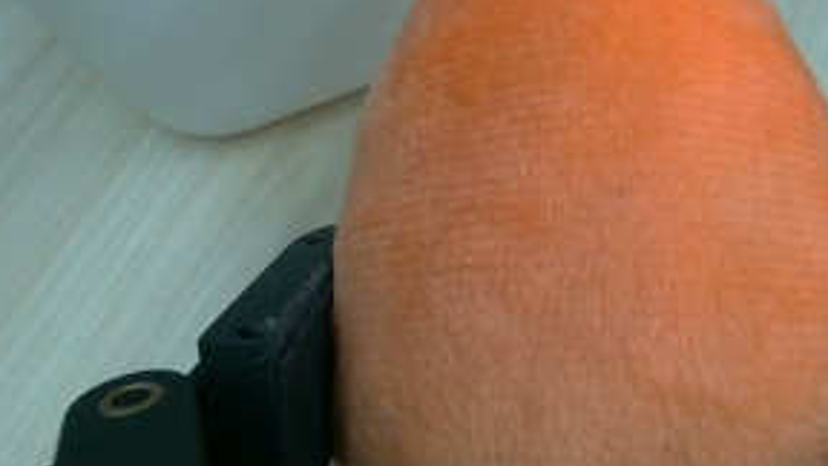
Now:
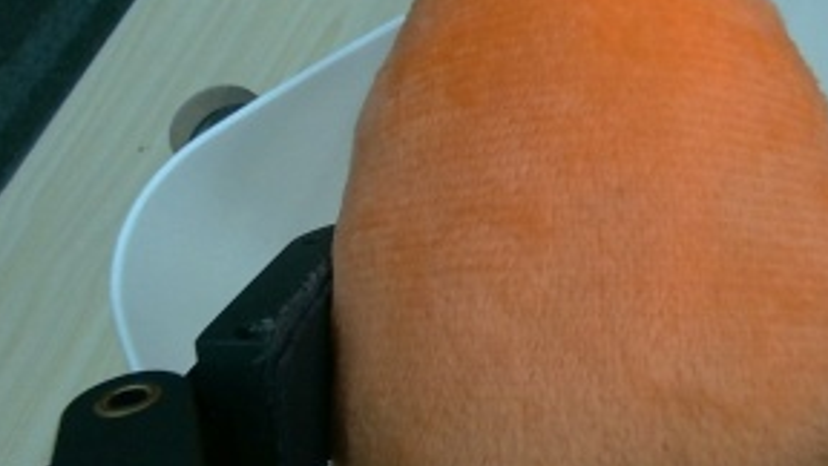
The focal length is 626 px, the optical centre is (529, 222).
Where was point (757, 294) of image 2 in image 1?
moved
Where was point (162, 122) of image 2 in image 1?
out of view
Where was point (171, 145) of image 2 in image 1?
out of view
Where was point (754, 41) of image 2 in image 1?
moved
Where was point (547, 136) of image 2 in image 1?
moved
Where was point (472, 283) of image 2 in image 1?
moved
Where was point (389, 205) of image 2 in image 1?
moved
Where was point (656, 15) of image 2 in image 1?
moved
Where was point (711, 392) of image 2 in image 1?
moved
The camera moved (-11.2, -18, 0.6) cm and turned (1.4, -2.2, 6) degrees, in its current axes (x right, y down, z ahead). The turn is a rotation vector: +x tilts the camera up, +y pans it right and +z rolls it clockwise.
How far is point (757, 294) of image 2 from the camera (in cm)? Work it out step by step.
Same point in image 1: it moved, so can't triangulate
Estimated depth ≈ 6.6 cm
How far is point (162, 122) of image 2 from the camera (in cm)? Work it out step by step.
Same point in image 1: out of view, so can't triangulate
Estimated depth ≈ 31.6 cm
